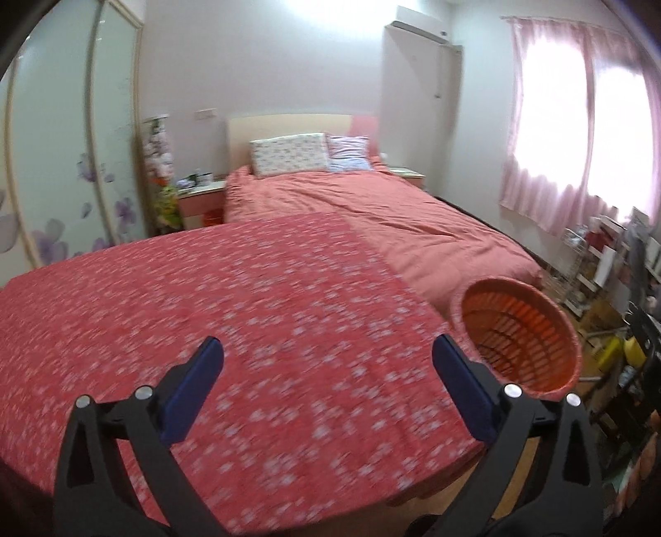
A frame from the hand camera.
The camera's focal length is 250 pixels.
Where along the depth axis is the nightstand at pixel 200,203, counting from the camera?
Roughly 1.85 metres
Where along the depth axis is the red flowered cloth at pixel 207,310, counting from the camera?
Roughly 0.32 metres
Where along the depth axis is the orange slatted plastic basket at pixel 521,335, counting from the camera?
Roughly 0.42 metres
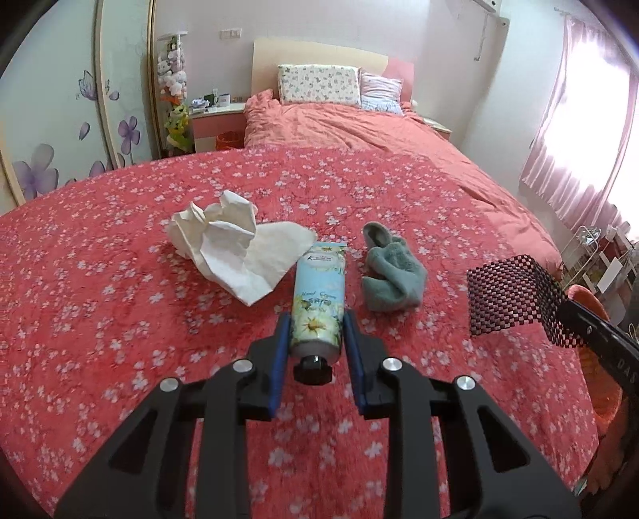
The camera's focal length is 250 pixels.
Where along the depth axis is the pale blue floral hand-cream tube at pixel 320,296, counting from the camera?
Roughly 0.12 metres
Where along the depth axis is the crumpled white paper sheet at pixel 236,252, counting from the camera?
Roughly 0.13 metres
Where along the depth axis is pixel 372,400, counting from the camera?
Roughly 0.07 metres
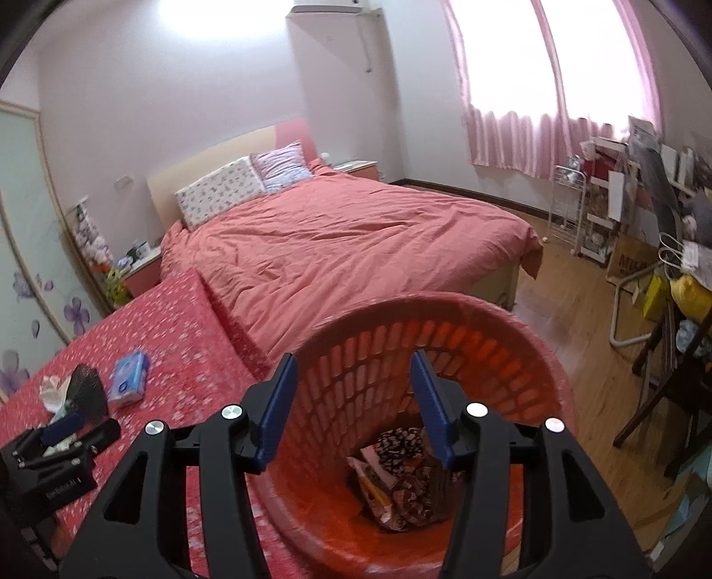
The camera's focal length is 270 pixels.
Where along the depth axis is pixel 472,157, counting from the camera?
Roughly 2.16 metres
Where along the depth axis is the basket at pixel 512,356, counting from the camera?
Roughly 0.24 metres
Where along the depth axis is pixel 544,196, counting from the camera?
Roughly 1.79 metres
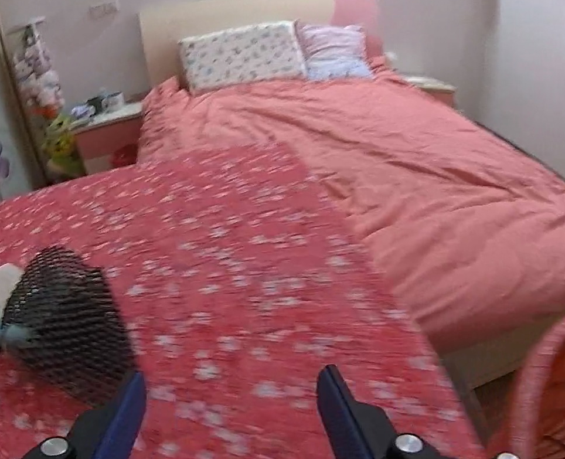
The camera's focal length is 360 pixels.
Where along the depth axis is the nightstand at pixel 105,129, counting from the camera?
Roughly 1.75 metres
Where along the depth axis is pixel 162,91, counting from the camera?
Roughly 1.75 metres
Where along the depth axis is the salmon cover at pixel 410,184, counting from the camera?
Roughly 0.92 metres
